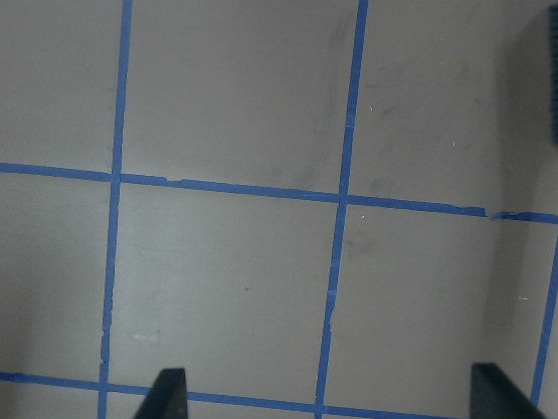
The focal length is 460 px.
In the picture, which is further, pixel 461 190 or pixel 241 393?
pixel 241 393

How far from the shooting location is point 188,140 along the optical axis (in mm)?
500

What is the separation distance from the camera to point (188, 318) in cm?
52.4

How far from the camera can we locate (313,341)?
51.9 centimetres

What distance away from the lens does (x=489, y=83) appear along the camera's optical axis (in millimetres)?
475

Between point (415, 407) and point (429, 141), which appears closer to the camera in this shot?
point (429, 141)

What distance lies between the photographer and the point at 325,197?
49.9 centimetres

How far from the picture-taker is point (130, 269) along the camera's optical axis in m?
0.521

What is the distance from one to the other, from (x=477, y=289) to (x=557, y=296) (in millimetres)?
89

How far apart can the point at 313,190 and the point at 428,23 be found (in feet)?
0.687

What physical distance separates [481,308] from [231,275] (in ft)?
0.908

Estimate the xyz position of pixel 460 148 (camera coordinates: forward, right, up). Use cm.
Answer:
(48.5, 19.3, 6.5)

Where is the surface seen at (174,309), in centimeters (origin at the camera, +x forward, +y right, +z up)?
(52.3, -11.6, -11.2)

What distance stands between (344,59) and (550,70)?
0.214 meters

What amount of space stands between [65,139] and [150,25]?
0.496 ft

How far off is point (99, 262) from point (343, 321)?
27.8 centimetres

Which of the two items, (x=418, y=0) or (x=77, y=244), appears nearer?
(x=418, y=0)

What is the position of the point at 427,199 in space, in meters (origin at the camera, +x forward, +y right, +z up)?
(0.494, 0.160, 0.011)

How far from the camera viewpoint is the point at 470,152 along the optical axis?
485 millimetres

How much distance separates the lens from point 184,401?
0.144m

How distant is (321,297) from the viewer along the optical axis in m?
0.513
